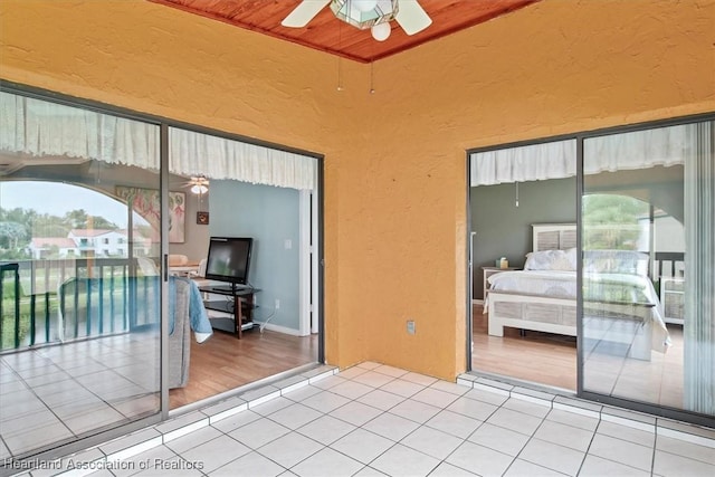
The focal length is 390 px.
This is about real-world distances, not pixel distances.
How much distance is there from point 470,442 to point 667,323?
1569 millimetres

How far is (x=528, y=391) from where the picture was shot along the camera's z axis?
2.96 m

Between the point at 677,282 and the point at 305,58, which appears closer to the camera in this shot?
the point at 677,282

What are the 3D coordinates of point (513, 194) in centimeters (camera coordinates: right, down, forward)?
(272, -76, 679)

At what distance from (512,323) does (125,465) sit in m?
4.04

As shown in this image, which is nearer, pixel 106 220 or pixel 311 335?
pixel 106 220

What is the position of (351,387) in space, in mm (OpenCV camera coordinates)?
(-50, 1217, 3191)

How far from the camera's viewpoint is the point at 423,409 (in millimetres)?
2768

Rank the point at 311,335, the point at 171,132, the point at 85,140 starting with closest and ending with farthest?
the point at 85,140
the point at 171,132
the point at 311,335

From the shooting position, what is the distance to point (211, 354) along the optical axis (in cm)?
394

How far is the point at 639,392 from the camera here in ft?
8.70

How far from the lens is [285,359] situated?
3842 mm

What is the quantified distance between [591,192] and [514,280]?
2.15 meters

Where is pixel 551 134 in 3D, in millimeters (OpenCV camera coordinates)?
(1390, -745, 2793)

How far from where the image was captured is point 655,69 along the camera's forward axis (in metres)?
2.36

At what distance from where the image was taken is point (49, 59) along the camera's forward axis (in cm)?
198

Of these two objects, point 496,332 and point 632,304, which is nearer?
point 632,304

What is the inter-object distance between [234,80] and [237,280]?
2698mm

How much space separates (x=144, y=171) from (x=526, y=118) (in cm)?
264

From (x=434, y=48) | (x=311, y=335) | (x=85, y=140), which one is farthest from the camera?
(x=311, y=335)

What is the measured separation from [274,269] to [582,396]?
356 centimetres

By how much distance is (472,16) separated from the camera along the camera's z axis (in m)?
2.84

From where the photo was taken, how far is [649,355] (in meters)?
2.69
